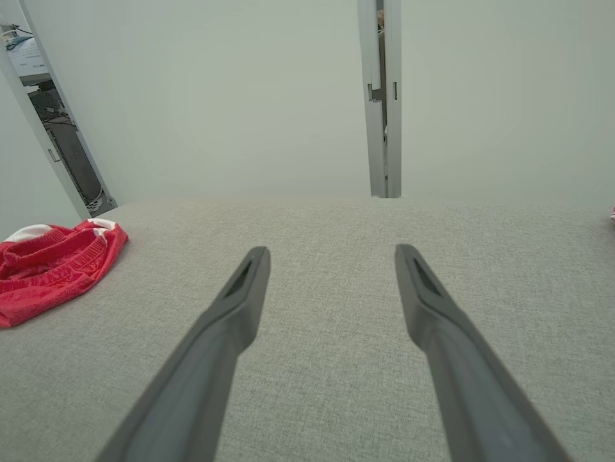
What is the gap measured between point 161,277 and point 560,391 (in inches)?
14.88

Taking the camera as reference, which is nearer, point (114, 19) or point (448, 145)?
point (448, 145)

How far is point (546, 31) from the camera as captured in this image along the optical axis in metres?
0.520

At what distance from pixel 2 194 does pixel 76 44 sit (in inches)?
18.90

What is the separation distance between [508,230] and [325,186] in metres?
0.545

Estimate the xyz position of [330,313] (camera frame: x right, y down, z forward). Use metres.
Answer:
(0.020, 0.072, 0.275)

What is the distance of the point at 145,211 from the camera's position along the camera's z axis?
0.592 m

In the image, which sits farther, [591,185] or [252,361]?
[591,185]

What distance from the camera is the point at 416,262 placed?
0.312ft

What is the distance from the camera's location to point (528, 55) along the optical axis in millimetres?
547

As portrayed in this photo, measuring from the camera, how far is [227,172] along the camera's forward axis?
940 mm

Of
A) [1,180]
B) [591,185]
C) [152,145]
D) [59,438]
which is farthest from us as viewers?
[152,145]

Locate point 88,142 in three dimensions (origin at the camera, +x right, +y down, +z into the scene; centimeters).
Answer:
(-75.7, -30.5, 109.9)

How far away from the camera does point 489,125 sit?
628 mm

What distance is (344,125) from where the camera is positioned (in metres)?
0.741

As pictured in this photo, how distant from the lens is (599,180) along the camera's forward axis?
0.600 m

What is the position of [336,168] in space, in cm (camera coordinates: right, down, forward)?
(7.4, -16.0, 80.6)

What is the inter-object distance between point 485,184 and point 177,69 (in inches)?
32.22

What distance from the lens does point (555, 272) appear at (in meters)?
0.273

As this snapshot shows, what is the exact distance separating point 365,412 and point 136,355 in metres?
0.202

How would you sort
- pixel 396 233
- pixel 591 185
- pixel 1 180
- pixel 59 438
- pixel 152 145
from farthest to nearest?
1. pixel 152 145
2. pixel 1 180
3. pixel 591 185
4. pixel 396 233
5. pixel 59 438

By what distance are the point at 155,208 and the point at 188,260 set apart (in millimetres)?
254

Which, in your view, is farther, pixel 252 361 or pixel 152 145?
pixel 152 145
